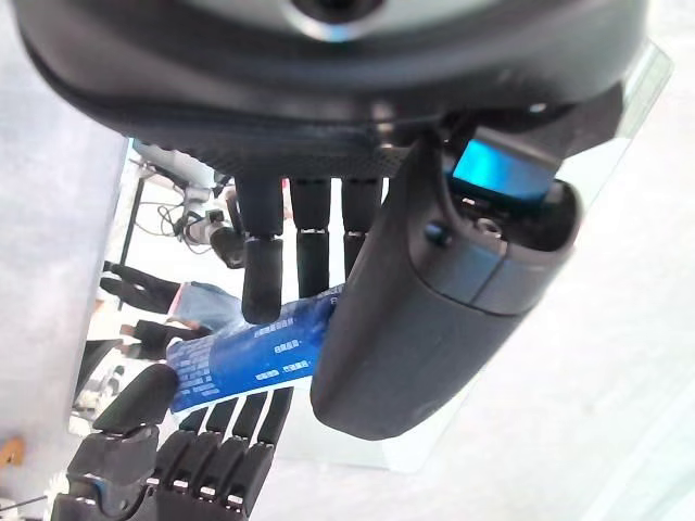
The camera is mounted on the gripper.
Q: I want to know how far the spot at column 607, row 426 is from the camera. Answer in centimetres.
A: 67.9 centimetres
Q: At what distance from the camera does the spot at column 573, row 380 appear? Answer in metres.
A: 0.614 metres
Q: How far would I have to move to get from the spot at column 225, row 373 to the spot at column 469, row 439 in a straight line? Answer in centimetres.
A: 61.3 centimetres
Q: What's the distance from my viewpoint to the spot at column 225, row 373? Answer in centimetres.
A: 15.0 centimetres
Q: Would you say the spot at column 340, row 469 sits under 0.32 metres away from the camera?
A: no
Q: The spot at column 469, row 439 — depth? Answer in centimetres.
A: 62.2 centimetres
